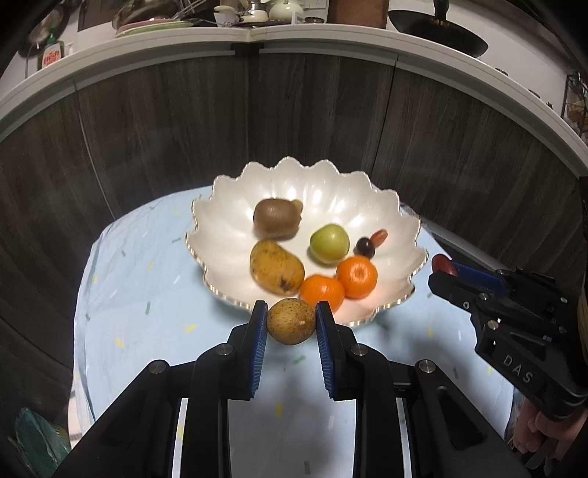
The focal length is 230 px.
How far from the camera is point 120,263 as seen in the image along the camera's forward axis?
0.257m

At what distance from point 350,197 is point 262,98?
0.398 metres

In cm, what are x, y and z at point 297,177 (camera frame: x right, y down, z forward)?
(1.0, -11.6, 35.2)

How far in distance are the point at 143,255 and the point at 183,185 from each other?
0.970 feet

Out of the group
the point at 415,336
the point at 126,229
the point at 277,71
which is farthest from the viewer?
the point at 277,71

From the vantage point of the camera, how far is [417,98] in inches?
12.25

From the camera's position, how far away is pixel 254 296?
233 mm

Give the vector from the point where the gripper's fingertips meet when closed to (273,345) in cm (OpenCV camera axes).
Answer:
(-1.8, 6.2, 8.3)

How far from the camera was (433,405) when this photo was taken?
0.044m

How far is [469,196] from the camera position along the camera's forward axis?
35.9 centimetres

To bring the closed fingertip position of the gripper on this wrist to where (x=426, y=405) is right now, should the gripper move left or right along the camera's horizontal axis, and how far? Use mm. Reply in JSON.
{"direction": "right", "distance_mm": 39}

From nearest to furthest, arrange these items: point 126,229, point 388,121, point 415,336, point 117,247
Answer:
point 415,336, point 117,247, point 126,229, point 388,121

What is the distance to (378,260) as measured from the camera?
0.281m

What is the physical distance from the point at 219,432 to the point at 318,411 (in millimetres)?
169

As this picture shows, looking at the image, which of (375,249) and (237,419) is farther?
(375,249)

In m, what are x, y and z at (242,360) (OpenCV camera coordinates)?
(-0.017, 0.039, 0.071)

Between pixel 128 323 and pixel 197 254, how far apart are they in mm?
127

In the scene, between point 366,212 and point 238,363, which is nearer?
point 238,363

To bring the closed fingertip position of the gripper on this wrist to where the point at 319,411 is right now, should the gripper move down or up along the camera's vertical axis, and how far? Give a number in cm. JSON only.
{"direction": "down", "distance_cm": 11.3}

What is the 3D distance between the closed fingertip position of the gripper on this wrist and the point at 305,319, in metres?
0.026

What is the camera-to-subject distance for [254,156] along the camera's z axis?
2.130 ft

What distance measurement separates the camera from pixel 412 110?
0.335m

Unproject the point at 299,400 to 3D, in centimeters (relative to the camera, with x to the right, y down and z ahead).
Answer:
(0.8, 13.9, 17.5)

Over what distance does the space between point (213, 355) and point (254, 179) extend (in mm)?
299

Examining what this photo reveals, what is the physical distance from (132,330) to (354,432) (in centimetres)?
25.3

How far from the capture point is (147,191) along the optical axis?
42.5 cm

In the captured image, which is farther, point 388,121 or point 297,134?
point 297,134
